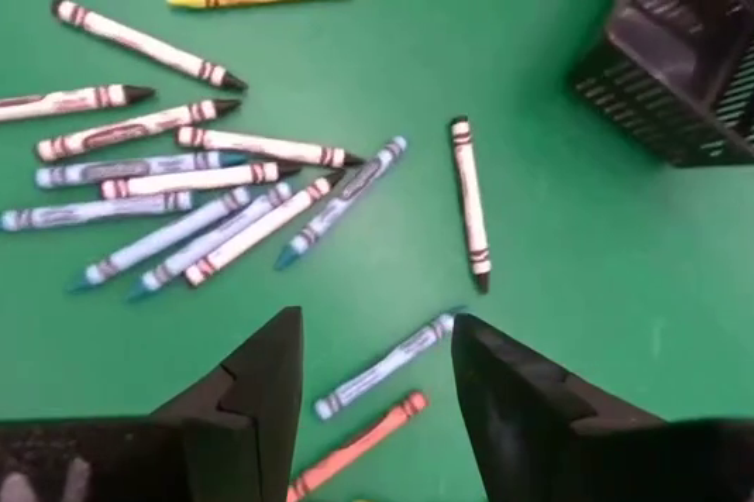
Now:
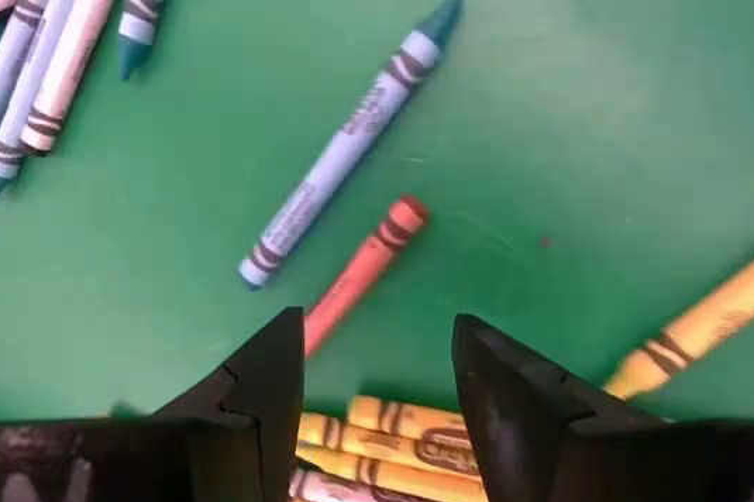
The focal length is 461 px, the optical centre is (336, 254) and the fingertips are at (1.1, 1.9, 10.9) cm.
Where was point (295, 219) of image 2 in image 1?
[362, 388]
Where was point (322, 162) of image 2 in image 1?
[385, 362]
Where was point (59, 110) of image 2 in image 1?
[221, 265]
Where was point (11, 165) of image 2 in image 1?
[159, 284]
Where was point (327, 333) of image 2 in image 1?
[360, 456]
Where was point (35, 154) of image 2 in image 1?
[185, 285]
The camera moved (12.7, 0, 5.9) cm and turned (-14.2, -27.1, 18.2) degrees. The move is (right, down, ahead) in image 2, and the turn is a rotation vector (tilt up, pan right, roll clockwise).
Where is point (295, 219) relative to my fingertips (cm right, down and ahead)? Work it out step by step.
Match in image 1: (362, 388)
Lens distortion: small
With the camera's turn undone = (362, 388) rotated by (14.2, 27.1, -18.2) degrees = (627, 227)
Parallax in x = 627 - 295 = 332 px
Pixels from centre = 627 - 336 = 291 px
Depth = (focal length * move right - pixels from centre * move ahead) / parallax = (461 * 12.7 - 291 * 5.9) / 332 = (5854.7 - 1716.9) / 332 = 4137.8 / 332 = 12.5 cm
Right of the camera = (x - centre x) * depth / focal length = (295 - 336) * 12.5 / 461 = -1.1 cm
Down from the camera = (y - centre y) * depth / focal length = (219 - 254) * 12.5 / 461 = -0.9 cm
Offset = (right, down, depth) - fingertips = (-1.1, -0.9, 12.5) - (1.1, 1.9, 10.9) = (-2.2, -2.8, 1.6) cm
Between the fingers? no
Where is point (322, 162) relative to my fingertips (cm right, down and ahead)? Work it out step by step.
Match in image 1: (385, 362)
Lens distortion: small
With the camera's turn undone = (385, 362) rotated by (14.2, 27.1, -18.2) degrees = (650, 192)
Parallax in x = 650 - 322 = 328 px
Pixels from centre = 650 - 336 = 314 px
Depth = (focal length * move right - pixels from centre * move ahead) / parallax = (461 * 12.7 - 314 * 5.9) / 328 = (5854.7 - 1852.6) / 328 = 4002.1 / 328 = 12.2 cm
Right of the camera = (x - centre x) * depth / focal length = (322 - 336) * 12.2 / 461 = -0.4 cm
Down from the camera = (y - centre y) * depth / focal length = (162 - 254) * 12.2 / 461 = -2.4 cm
Offset = (right, down, depth) - fingertips = (-0.4, -2.4, 12.2) - (1.1, 1.9, 10.9) = (-1.5, -4.3, 1.3) cm
Between the fingers? no
